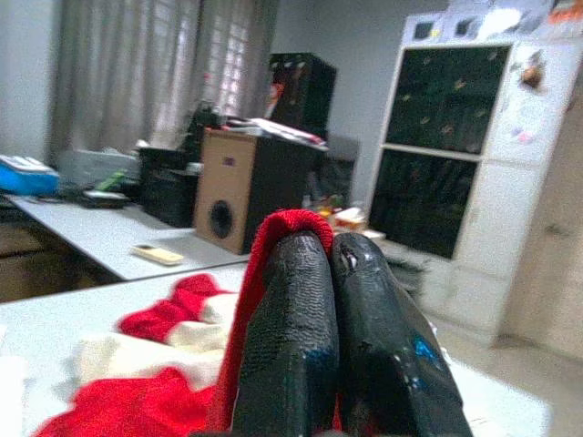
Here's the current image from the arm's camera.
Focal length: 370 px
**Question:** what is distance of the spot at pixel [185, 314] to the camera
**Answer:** About 53.9 cm

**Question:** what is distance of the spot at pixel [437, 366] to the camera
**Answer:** About 6.0 cm

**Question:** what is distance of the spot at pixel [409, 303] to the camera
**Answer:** About 6.8 cm

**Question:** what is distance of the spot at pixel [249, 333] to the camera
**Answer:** About 6.5 cm

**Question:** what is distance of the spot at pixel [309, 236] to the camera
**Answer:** About 8.4 cm

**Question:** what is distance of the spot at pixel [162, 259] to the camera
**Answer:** About 82.0 cm

